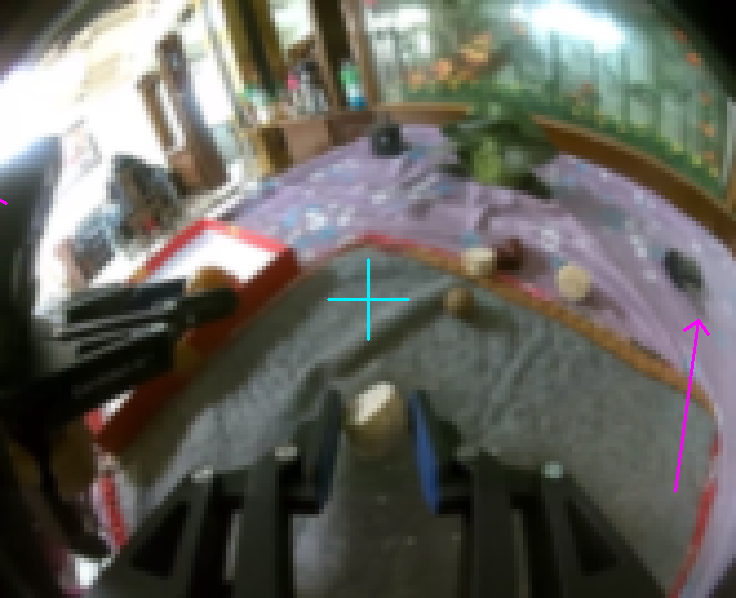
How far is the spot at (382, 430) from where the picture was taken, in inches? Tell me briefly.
Around 4.1 inches.
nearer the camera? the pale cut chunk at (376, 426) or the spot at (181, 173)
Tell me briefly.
The nearer one is the pale cut chunk at (376, 426).
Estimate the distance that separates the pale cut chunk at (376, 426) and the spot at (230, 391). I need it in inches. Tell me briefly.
Around 5.1 inches, point to point.
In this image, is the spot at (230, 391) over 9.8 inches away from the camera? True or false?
False.
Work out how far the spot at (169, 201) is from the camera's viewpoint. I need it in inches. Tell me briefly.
Roughly 99.1 inches.
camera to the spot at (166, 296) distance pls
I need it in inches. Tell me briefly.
I'd say 5.6 inches.
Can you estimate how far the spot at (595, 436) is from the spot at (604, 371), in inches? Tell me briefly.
Somewhere around 1.8 inches.
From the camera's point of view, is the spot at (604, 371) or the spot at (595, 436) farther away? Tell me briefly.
The spot at (604, 371).
